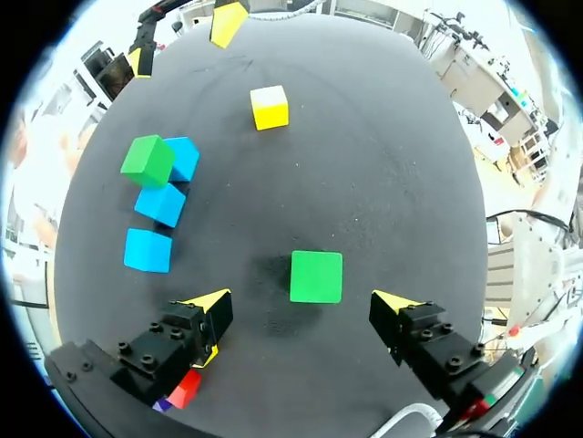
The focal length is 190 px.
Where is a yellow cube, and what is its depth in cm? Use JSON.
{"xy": [268, 100], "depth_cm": 14.0}
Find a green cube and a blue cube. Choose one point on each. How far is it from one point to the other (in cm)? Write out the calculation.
Green cube: at (316, 271), depth ≈ 10.7 cm
Blue cube: at (148, 246), depth ≈ 10.8 cm
Offset in the image plane ≈ 12.1 cm
Depth offset = 10.8 − 10.7 = 0.1 cm
Total distance = √(offset in the image plane² + depth offset²) = √(12.1² + 0.1²) = 12.1 cm
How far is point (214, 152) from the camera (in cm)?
15.9
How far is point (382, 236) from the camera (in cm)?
14.4
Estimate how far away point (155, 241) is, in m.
0.115
